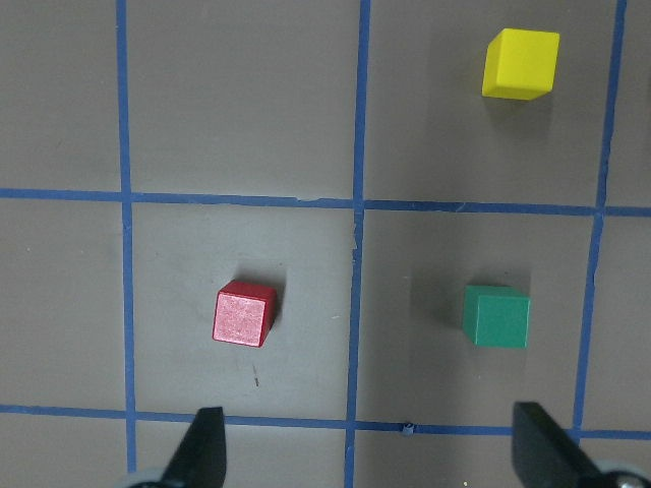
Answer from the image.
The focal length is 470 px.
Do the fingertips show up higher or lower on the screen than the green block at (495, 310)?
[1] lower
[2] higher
1
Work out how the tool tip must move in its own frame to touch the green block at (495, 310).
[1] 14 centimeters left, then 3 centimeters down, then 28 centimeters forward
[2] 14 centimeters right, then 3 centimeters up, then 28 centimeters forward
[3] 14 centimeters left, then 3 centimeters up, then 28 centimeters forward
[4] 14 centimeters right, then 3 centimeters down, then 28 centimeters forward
4
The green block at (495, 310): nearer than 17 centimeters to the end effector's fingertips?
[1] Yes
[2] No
2
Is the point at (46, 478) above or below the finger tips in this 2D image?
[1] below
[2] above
1
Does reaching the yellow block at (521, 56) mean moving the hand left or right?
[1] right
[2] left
1
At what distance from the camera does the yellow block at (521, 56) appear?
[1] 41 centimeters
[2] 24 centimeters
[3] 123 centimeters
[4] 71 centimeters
1
